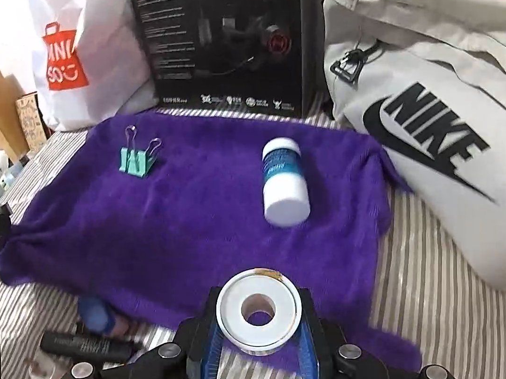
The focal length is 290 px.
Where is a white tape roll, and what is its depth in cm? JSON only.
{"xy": [263, 290], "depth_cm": 10.3}
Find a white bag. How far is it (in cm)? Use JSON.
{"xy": [454, 112], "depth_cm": 16.5}
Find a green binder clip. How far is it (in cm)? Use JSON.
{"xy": [135, 162], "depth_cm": 29.1}
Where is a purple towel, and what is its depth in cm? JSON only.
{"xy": [148, 245], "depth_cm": 24.0}
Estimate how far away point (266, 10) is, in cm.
23.8
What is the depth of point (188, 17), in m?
0.26
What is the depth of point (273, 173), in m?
0.23
